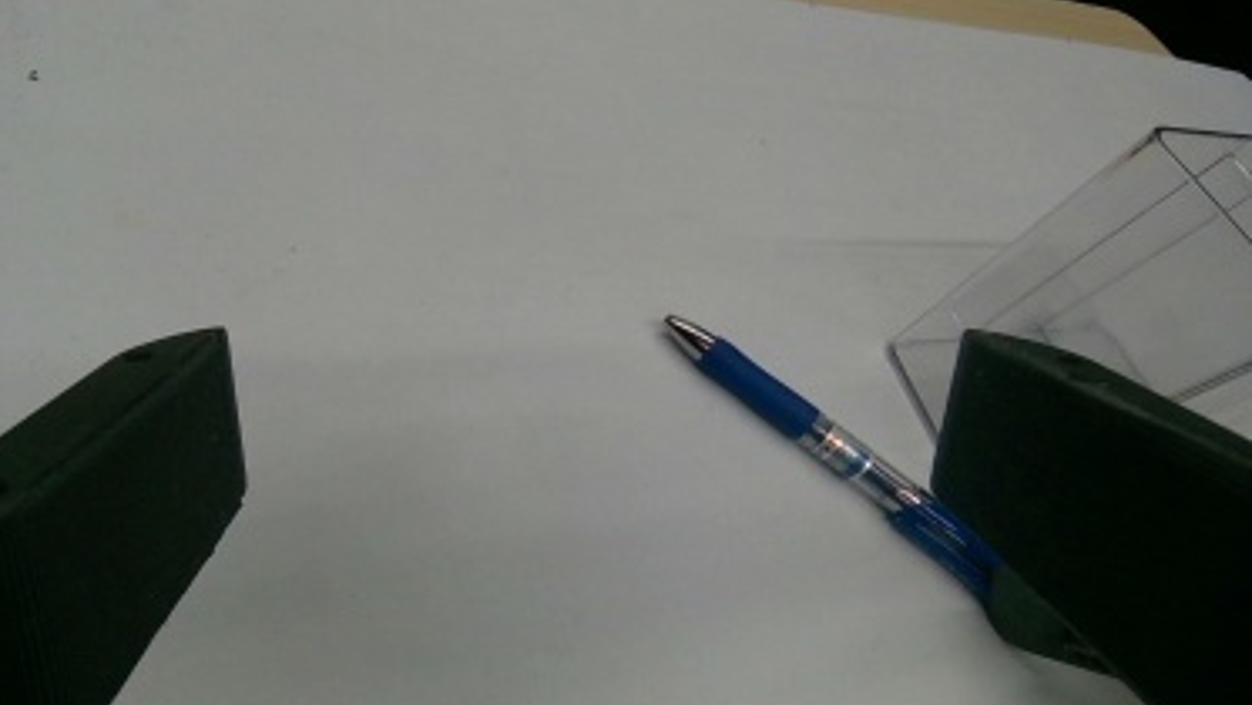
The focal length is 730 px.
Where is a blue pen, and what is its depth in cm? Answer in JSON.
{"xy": [924, 522], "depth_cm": 21.8}
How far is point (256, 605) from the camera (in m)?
0.160
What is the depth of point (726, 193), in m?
0.283
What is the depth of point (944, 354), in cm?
24.7
